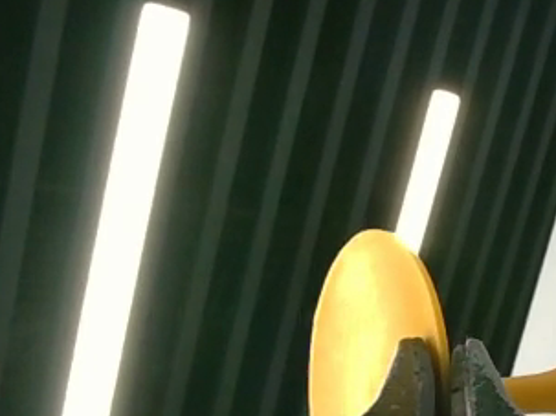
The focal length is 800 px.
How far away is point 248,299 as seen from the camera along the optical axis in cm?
227.1

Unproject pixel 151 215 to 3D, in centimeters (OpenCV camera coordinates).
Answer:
(-29.7, 2.2, 207.7)

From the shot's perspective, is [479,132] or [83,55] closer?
[83,55]

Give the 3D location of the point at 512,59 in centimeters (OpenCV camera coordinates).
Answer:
(74.8, -47.8, 247.5)

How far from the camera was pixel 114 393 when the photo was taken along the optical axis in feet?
7.125

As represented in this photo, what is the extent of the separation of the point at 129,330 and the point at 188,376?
0.227m

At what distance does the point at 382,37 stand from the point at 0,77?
949mm

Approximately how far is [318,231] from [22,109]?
2.702 ft

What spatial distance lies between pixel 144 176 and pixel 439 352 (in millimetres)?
1847

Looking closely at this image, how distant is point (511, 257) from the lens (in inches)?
108.60

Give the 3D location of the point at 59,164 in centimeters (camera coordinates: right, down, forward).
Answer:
(-48.2, -9.6, 198.6)

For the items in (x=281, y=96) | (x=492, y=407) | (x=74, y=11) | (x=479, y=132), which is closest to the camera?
(x=492, y=407)

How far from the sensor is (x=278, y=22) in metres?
2.067

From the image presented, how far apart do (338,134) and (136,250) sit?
636 mm

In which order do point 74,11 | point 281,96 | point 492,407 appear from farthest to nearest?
point 281,96, point 74,11, point 492,407

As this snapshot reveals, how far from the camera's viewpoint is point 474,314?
2.751m

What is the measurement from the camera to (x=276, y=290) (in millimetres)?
2306

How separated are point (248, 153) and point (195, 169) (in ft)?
0.479

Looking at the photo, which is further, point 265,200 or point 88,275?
point 265,200

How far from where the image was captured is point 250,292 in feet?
7.438

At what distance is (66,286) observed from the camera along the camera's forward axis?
207.6 cm

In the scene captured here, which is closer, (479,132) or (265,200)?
(265,200)

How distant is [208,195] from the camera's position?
2125mm
